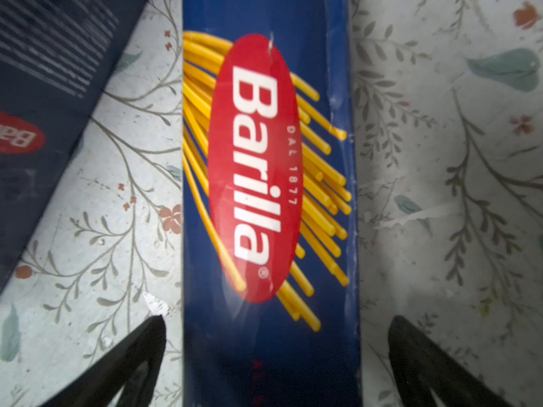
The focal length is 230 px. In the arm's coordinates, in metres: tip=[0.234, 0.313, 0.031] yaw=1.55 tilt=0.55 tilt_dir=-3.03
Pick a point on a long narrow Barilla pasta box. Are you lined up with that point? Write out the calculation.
Long narrow Barilla pasta box: at (268, 211)
Spot straight below the gripper: (274, 328)
Error right in the image ~ 0.000 m
Error up in the image ~ 0.045 m
Image right, in the arm's axes = (cos(yaw), sin(yaw)) = (cos(1.55), sin(1.55)) = (0.021, 1.000)
Image up, in the arm's axes = (-sin(yaw), cos(yaw)) = (-1.000, 0.021)
Move = error right * image right + error up * image up = 0.000 * (0.021, 1.000) + 0.045 * (-1.000, 0.021) = (-0.045, 0.001) m
Goal = tip + move = (0.234, 0.313) + (-0.045, 0.001) = (0.189, 0.314) m
Distance to move = sqrt((-0.045)**2 + 0.001**2) = 0.045 m
Lined up (within 0.02 m)? 0.045 >= 0.02, so no
